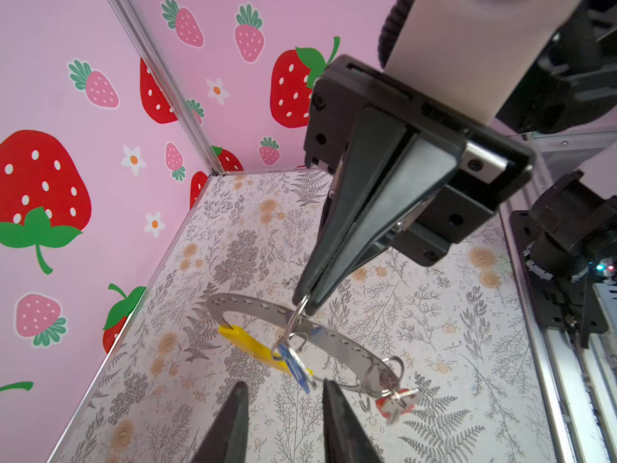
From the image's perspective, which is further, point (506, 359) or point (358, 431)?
point (506, 359)

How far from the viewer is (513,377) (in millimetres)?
366

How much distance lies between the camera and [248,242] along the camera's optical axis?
0.61 metres

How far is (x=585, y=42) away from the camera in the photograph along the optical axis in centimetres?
17.6

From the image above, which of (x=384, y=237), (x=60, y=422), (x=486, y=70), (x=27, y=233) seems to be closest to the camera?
(x=486, y=70)

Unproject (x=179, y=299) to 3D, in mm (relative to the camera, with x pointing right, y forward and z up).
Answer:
(-287, 552, -140)

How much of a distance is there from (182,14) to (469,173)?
2.226 ft

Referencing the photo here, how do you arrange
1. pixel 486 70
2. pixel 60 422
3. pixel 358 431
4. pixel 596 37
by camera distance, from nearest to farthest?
pixel 358 431, pixel 486 70, pixel 596 37, pixel 60 422

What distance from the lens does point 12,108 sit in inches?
15.22

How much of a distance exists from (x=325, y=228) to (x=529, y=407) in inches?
16.29

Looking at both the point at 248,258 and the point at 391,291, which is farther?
the point at 248,258

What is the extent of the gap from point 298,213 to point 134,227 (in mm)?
388

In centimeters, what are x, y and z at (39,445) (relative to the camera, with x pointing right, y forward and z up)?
(-47.4, 40.4, -35.1)

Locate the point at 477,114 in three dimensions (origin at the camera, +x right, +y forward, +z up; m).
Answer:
(0.072, 0.122, 0.046)

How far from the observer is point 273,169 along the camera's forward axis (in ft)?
2.72

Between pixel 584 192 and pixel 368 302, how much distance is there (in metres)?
0.30

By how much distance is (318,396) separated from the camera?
1.277ft

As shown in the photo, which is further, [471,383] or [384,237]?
[471,383]

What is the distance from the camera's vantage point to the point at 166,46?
0.61 meters

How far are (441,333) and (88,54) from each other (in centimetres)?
79.4

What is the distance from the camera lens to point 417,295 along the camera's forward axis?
456mm

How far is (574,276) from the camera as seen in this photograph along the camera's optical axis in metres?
0.41

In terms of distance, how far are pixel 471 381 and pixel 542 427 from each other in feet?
0.25
